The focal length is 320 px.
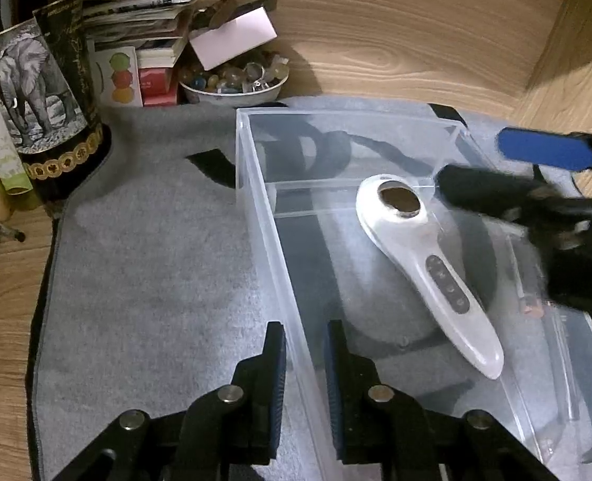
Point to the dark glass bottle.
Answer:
[37, 42]

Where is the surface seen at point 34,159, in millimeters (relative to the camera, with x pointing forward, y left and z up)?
(153, 168, 54)

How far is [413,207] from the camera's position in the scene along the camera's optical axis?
19.4cm

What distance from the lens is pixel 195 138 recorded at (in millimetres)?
250

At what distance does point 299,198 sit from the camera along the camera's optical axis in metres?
0.234

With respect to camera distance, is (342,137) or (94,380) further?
(342,137)

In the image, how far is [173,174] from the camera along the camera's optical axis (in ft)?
0.749

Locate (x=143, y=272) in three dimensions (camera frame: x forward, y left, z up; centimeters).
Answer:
(18.2, 9.3, -1.9)

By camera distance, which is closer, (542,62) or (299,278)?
(299,278)

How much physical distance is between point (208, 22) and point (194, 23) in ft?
0.044

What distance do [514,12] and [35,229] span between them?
61.0 centimetres

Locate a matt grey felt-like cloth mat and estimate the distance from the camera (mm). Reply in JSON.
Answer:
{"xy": [158, 247], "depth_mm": 193}

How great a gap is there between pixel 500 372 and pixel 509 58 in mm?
455

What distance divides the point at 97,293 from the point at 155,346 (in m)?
0.053

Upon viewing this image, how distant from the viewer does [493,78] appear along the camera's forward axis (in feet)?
1.257

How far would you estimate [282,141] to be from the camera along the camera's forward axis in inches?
7.57

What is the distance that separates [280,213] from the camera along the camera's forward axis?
0.225 m

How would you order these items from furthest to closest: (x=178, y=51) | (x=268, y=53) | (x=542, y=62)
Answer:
(x=542, y=62) → (x=268, y=53) → (x=178, y=51)

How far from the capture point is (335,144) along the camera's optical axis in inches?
8.08
